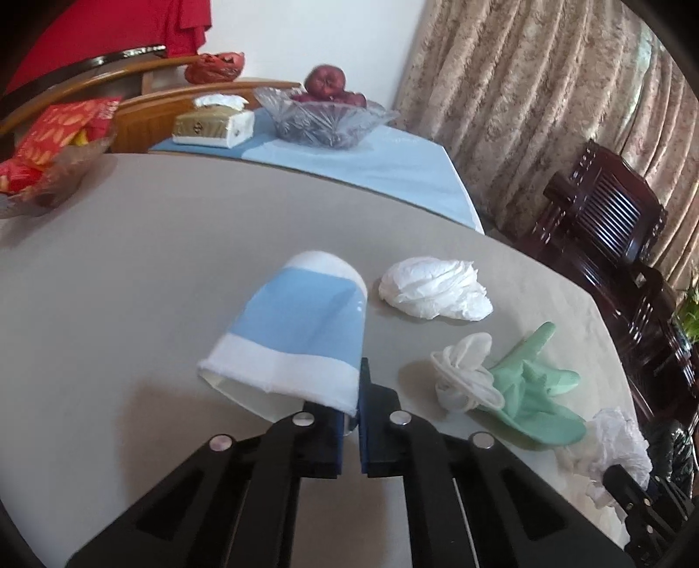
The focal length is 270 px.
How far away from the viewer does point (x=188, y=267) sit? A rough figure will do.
Roughly 0.17 meters from the viewpoint.
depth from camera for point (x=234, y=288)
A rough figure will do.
0.17 meters or so.
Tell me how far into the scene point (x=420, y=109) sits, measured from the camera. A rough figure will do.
Depth: 1.75 meters.
